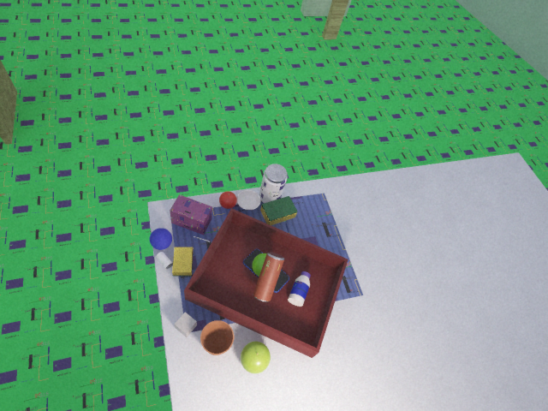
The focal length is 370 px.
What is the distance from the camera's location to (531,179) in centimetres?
158.8

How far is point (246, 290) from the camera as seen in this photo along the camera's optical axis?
111.9cm

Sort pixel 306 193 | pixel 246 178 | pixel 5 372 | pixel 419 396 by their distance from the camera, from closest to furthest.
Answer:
pixel 419 396 → pixel 306 193 → pixel 5 372 → pixel 246 178

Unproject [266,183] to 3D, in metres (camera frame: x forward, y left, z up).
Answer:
(1.206, 0.024, 0.071)

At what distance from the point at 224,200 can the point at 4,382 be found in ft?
4.040

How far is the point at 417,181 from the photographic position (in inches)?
58.14

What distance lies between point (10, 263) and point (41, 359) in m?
0.502

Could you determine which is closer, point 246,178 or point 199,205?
point 199,205

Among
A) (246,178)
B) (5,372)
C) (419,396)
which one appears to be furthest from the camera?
(246,178)

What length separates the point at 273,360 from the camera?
3.377ft

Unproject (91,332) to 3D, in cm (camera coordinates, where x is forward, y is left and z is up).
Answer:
(166.9, 82.2, -57.2)

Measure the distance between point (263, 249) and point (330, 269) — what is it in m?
0.226

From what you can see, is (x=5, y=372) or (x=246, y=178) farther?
(x=246, y=178)

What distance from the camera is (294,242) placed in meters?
1.181

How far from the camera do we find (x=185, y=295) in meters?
1.050

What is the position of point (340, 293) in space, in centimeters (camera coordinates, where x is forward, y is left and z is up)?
(116.7, -20.9, -27.6)

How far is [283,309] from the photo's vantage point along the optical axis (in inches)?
43.59

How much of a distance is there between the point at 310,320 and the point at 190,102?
1.898 m

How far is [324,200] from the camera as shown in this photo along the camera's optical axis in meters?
1.350

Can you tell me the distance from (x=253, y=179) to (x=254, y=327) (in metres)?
1.339

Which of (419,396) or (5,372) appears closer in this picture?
(419,396)

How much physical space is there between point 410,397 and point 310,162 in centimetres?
161.3

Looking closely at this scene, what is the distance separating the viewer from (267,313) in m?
1.092
